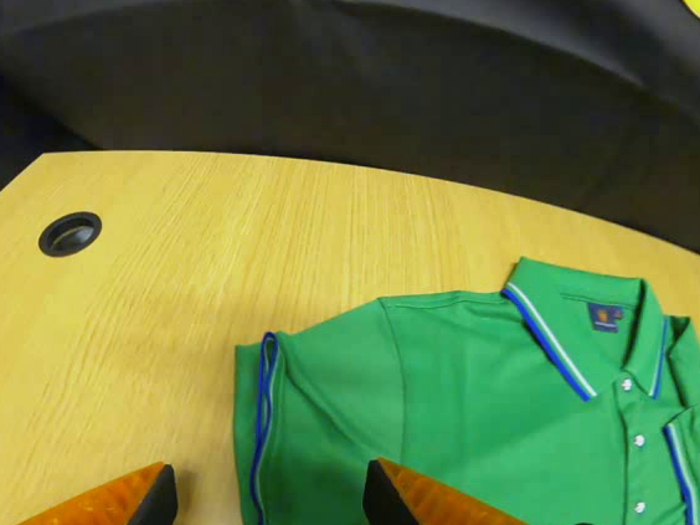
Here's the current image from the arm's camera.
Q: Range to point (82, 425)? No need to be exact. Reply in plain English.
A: Point (82, 425) has a depth from the camera of 6 inches.
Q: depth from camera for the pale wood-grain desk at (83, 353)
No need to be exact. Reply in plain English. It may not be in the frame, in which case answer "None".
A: The pale wood-grain desk at (83, 353) has a depth from the camera of 7 inches.
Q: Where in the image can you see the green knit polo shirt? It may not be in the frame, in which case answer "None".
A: (482, 416)
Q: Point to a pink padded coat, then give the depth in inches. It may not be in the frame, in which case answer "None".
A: None
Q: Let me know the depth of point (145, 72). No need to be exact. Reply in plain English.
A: The depth of point (145, 72) is 11 inches.
